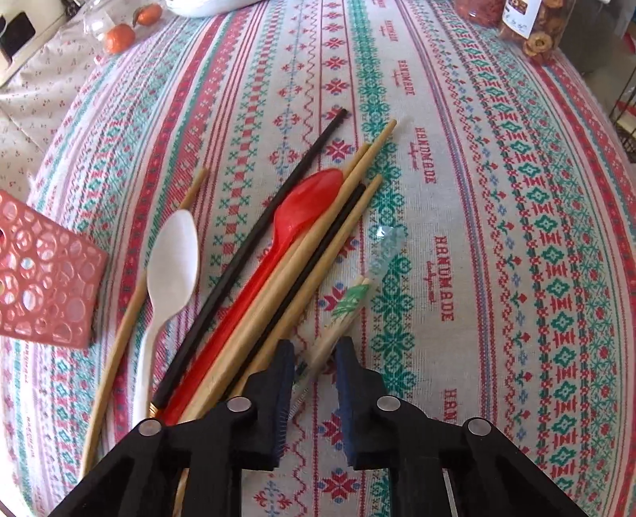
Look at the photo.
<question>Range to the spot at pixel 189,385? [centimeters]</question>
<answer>Around 12.7 cm.</answer>
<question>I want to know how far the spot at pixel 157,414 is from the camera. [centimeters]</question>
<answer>I'd say 12.1 cm.</answer>
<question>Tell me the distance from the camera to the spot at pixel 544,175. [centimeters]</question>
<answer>The spot at pixel 544,175 sits about 13.4 cm away.</answer>
